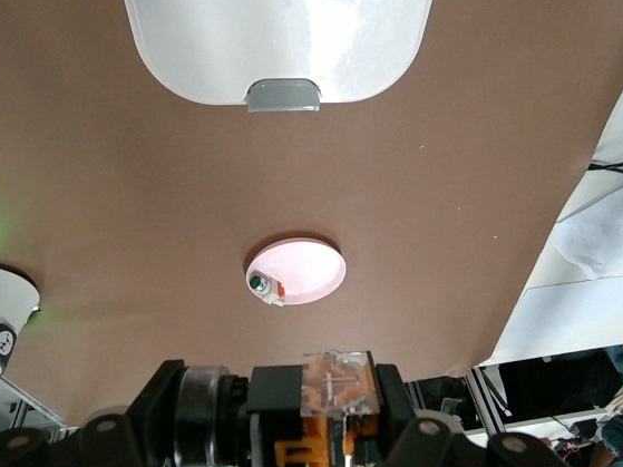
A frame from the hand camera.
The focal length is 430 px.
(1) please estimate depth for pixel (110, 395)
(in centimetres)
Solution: Maybe 106.0 cm.
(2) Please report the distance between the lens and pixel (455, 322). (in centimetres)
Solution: It's roughly 103.1 cm from the lens.
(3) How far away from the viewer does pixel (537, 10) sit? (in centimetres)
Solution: Roughly 50.8 cm from the viewpoint.
